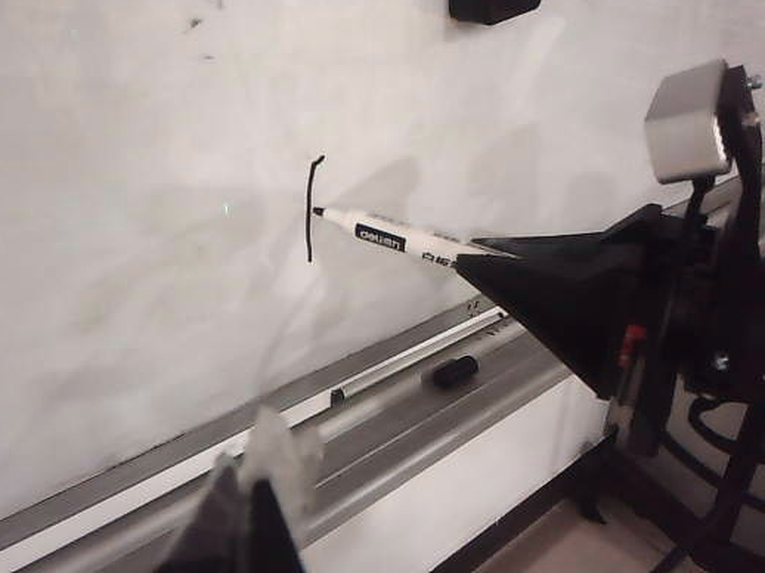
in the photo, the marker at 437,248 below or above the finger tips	Above.
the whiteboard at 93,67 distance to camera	0.27 metres.
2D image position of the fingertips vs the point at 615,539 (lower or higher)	Higher.
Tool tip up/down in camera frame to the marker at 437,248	Up.
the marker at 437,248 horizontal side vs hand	Right.
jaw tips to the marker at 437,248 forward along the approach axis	0.13 metres.
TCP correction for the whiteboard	0.07 metres to the left, 0.11 metres up.
